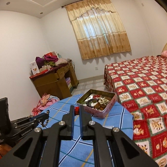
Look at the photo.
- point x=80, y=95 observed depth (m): 0.60
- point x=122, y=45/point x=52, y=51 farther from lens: point x=52, y=51
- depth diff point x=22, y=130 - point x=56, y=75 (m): -1.19
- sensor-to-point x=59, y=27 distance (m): 1.88
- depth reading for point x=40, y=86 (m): 1.40
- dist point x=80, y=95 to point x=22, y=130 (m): 0.51
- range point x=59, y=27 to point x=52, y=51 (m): 0.81
